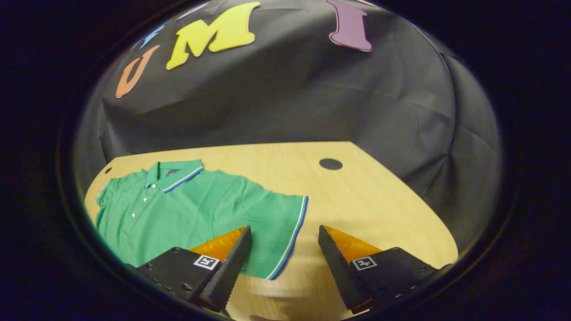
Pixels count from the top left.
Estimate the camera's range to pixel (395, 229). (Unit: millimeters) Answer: 153 millimeters.
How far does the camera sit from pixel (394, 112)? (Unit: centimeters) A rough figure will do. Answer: 34 centimeters.
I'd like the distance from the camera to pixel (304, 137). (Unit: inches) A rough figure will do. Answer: 17 inches.
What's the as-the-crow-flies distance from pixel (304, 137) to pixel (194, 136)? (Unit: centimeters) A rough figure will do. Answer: 38 centimeters.
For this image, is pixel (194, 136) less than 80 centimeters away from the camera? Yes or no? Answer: Yes.
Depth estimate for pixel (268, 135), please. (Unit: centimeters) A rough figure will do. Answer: 43 centimeters.
